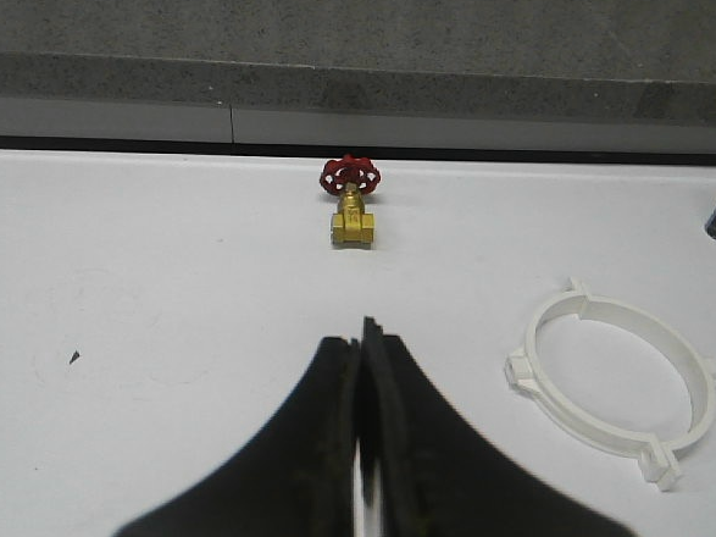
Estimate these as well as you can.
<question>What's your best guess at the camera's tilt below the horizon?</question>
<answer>Around 46°</answer>
